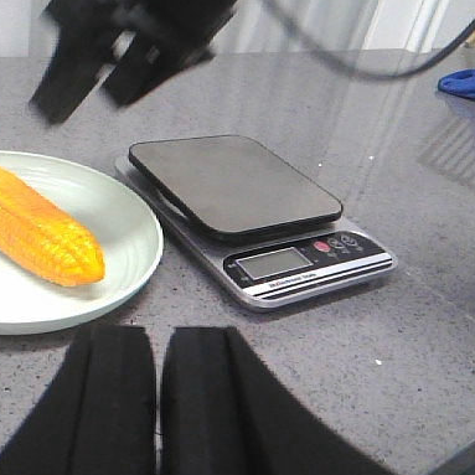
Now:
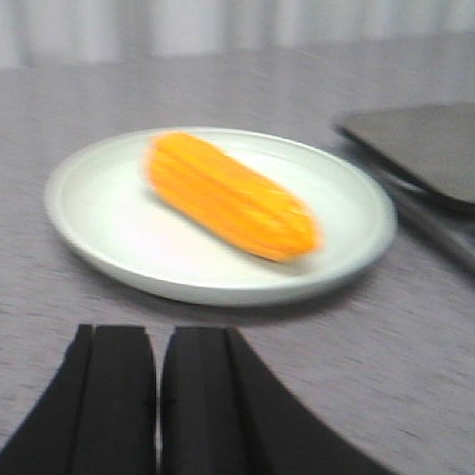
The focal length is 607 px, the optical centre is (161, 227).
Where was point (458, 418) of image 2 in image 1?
hidden
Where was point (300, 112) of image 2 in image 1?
[100, 129]
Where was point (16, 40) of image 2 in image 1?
out of view
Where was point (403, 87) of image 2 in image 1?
[192, 107]
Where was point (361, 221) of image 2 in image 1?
[141, 247]
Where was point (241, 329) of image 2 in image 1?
[29, 355]
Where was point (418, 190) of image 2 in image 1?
[189, 219]
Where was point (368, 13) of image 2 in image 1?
hidden
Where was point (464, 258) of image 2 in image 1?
[220, 280]
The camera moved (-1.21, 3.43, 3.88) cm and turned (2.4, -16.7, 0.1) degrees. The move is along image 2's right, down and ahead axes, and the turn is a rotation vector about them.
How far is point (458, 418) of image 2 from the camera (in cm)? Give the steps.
Match in image 1: hidden, so can't triangulate
Depth by eye ≈ 24.9 cm
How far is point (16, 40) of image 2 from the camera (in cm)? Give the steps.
Match in image 1: out of view, so can't triangulate
Depth by eye ≈ 68.1 cm
